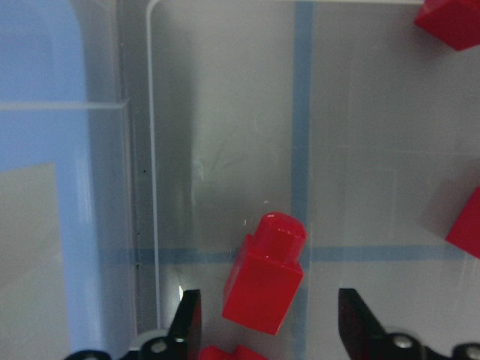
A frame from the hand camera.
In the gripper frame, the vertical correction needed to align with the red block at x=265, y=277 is 8 millimeters up.
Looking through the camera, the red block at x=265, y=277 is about 174 millimeters away.
